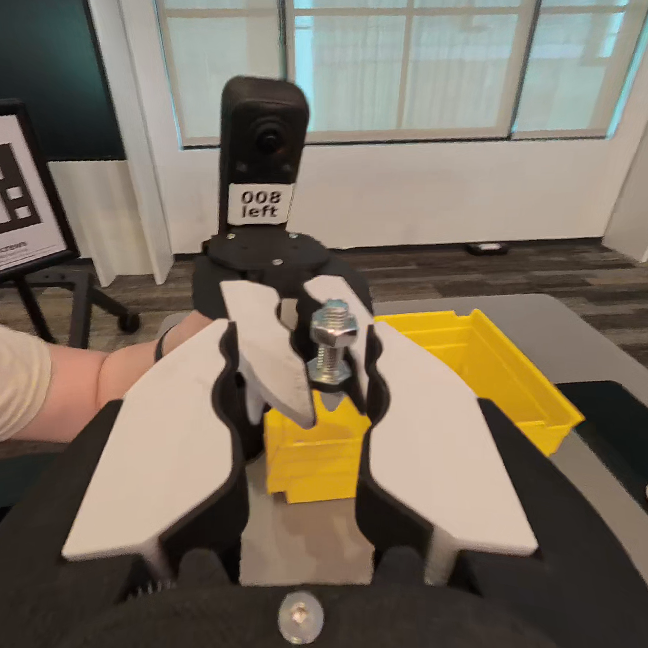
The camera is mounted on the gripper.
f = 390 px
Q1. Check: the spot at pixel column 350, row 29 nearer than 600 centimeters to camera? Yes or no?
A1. yes

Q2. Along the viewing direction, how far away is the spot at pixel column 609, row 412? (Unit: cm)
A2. 52.0

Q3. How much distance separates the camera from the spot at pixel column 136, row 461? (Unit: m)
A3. 0.074

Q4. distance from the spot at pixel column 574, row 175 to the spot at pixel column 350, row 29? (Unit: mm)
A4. 1871

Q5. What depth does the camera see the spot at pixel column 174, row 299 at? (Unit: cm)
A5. 239.8

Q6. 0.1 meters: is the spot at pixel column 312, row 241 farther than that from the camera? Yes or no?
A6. yes

